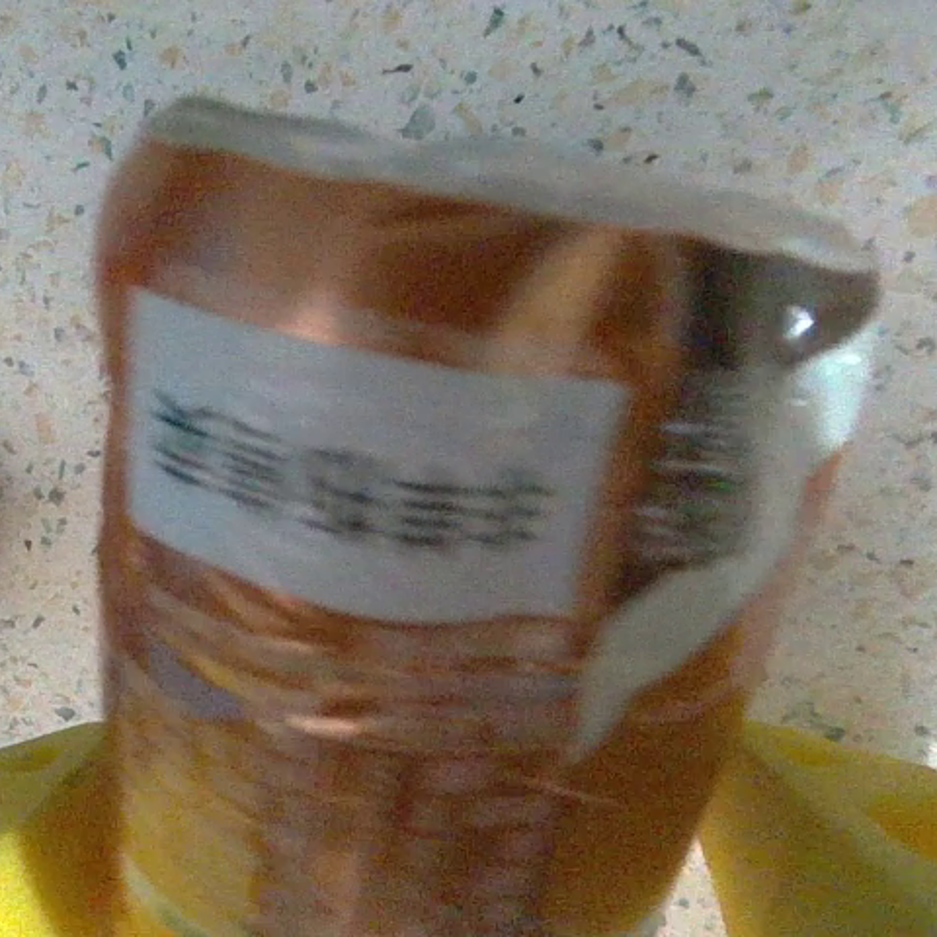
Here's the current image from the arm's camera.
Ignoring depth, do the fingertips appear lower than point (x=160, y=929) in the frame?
No.
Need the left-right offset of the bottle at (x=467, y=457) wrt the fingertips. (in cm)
Should be 0.4 cm right.
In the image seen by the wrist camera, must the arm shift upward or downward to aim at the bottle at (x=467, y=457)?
Up, in the camera frame.
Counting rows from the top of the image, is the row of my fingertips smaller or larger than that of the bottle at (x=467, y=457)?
The row number is larger for the fingertips.
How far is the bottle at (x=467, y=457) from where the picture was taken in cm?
6.8 cm, roughly.
